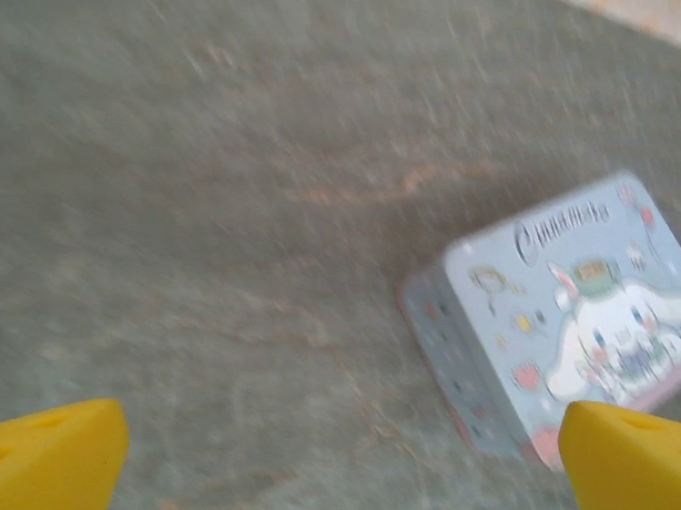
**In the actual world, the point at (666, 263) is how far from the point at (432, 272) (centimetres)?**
About 16.1 cm

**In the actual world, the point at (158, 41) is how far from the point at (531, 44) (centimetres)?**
About 34.5 cm

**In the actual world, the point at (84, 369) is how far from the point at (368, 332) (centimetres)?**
About 17.0 cm

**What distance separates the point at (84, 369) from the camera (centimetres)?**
About 23.9 cm

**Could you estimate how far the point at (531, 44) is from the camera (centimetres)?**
About 43.1 cm

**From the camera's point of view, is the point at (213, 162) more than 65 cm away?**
No

